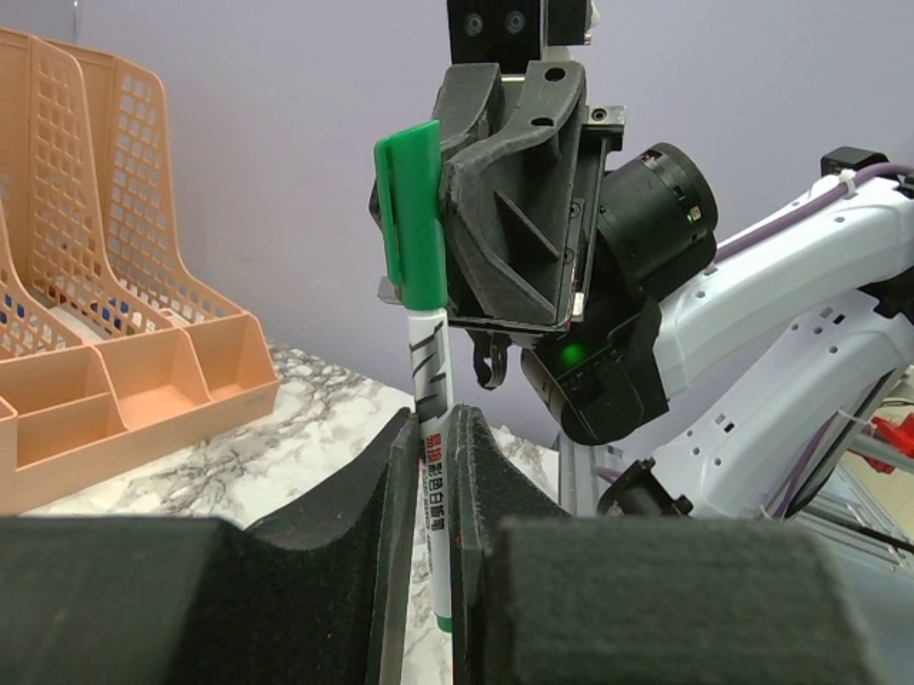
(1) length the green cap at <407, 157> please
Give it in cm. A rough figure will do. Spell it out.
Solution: four centimetres
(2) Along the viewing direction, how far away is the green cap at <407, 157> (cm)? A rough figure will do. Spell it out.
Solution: twelve centimetres
